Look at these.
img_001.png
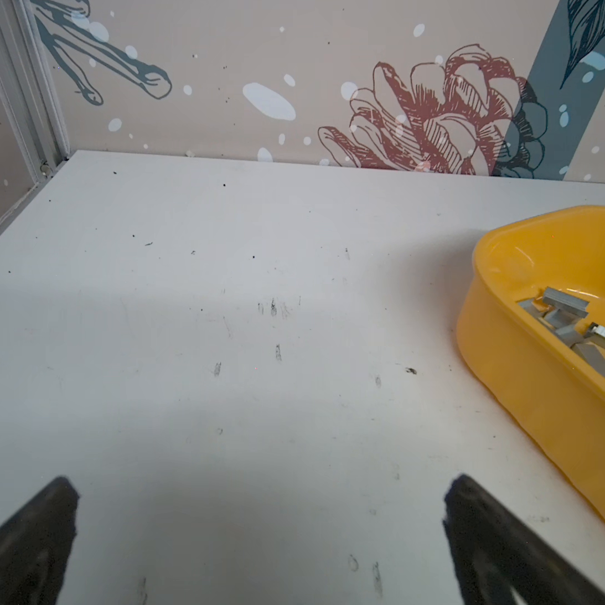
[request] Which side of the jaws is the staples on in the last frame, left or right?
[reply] Right
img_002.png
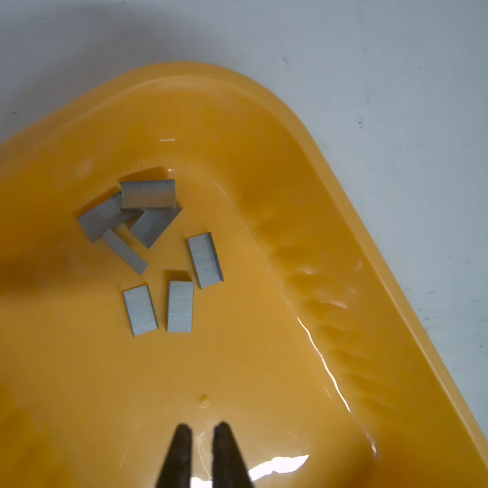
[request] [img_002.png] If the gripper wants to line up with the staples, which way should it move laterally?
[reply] Left
